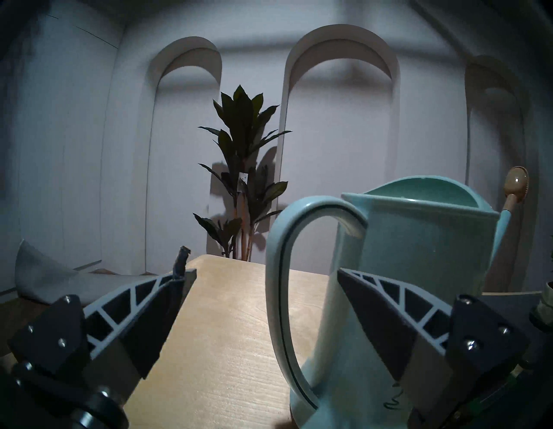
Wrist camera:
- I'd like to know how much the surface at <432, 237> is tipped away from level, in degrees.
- 90°
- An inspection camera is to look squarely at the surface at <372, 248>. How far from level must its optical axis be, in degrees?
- 1°
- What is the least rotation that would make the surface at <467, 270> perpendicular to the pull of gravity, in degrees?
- 89°
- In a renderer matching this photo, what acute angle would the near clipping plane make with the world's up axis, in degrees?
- 8°
